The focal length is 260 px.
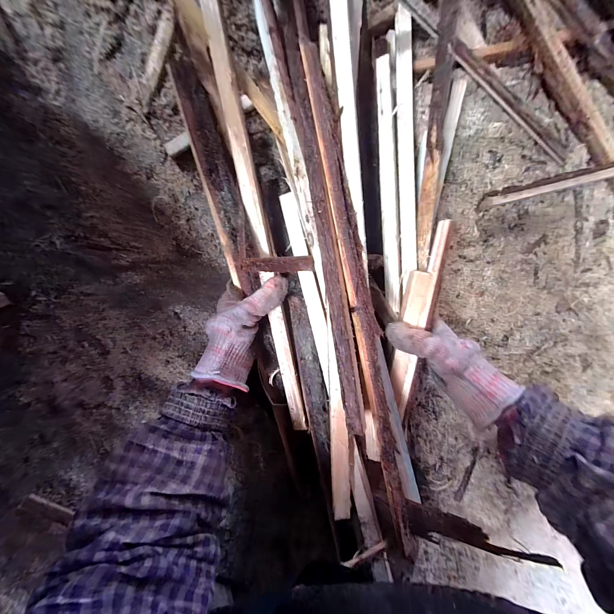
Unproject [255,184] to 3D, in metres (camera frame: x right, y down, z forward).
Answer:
(-0.055, -0.129, 0.274)

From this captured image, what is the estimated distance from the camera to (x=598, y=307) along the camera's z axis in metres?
0.374

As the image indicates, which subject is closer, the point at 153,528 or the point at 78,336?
the point at 153,528

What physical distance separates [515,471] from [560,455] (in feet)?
0.120

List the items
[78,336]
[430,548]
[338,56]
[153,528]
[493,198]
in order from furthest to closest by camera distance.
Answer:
[430,548]
[78,336]
[493,198]
[338,56]
[153,528]

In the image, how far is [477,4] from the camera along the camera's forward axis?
0.333 m

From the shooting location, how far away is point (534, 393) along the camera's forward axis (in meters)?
0.223

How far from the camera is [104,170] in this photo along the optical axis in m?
0.349

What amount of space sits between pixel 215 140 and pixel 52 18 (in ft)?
0.967

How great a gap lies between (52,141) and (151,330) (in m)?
0.281

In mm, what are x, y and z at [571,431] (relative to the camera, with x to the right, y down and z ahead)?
(207, 98, 203)

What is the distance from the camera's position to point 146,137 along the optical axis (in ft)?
1.155

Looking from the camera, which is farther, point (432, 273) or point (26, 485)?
point (26, 485)

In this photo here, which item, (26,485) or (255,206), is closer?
(255,206)

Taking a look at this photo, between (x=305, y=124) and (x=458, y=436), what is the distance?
1.495 feet

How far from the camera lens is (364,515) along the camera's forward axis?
271mm

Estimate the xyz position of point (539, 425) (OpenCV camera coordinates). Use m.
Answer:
(0.189, 0.096, 0.210)

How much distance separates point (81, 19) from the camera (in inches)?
13.40

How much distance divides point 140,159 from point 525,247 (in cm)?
55.1

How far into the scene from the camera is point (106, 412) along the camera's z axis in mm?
369

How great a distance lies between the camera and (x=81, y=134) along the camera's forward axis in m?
0.349

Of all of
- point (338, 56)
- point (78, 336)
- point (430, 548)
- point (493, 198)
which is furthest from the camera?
point (430, 548)

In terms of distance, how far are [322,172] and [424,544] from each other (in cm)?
55.3
